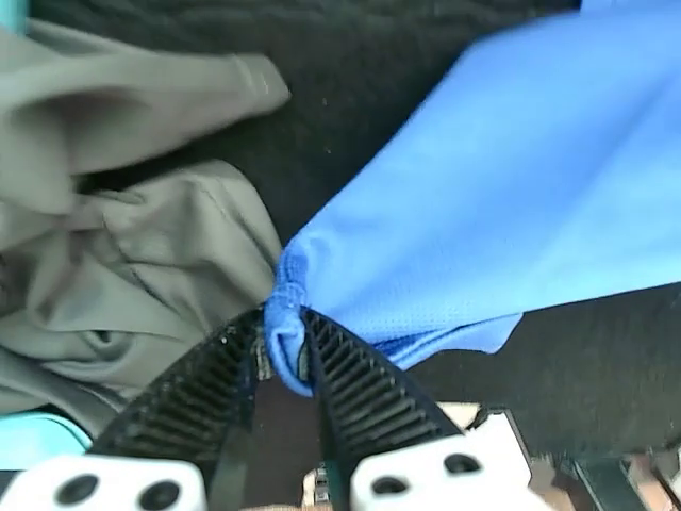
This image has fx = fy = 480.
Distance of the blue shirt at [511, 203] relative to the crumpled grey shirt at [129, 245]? 15.4 centimeters
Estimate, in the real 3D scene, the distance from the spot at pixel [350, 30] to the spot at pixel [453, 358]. 19.0 centimeters
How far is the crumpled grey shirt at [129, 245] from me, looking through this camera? 20.6 centimeters
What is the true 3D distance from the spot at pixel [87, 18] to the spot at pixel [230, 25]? 4.9 centimeters
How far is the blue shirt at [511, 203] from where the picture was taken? 17.4 centimeters
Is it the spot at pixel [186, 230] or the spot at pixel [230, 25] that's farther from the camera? the spot at pixel [186, 230]
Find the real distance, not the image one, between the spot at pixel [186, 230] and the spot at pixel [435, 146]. 10.7 centimeters
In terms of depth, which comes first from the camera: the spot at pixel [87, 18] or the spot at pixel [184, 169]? the spot at pixel [87, 18]
